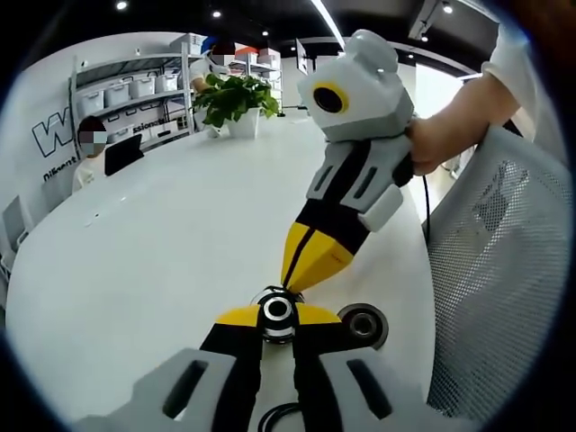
Measure the straight-line distance from the spot at 368,287 to the wheel at 277,309. Measure in cm. Tell me briefly.
Answer: Estimated: 8.7 cm.
Quick one: the wheel at 277,309 or the spot at 155,229, which is farther out from the camera? Tell me briefly.
Answer: It would be the spot at 155,229.
Distance from camera: which is greater, the spot at 368,287 or the spot at 403,129? Tell me briefly.
Answer: Probably the spot at 368,287.
Please determine how far apart the spot at 144,205 and the spot at 155,229 are. Measure in cm. Tell me briefly.
Answer: About 11.2 cm, straight-line.
Measure the spot at 406,291 to the spot at 403,129, straight line. Measure in cm. Tell me briefly.
Answer: approx 14.1 cm
depth of the spot at 353,263
Measure in cm. Tell me briefly.
Answer: The camera is 18.0 cm from the spot at 353,263.
I want to know how far the spot at 144,205 is from the camera. Measure in cm. Tell me briefly.
Answer: The spot at 144,205 sits about 29.5 cm away.
Distance, the spot at 401,143 to the spot at 353,263? Measure in cm. Tell me briefly.
Answer: It comes to 12.4 cm.
